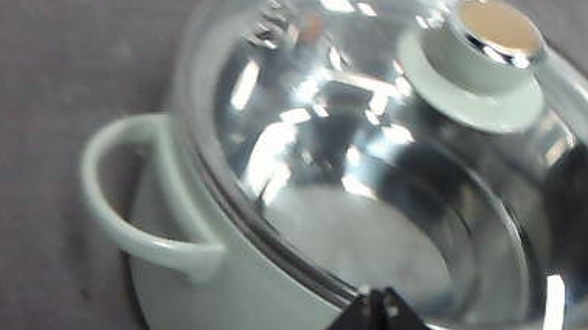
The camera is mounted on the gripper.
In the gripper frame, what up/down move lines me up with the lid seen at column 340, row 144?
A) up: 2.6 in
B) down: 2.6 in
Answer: B
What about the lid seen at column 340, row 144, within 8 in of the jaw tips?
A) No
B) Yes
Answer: A
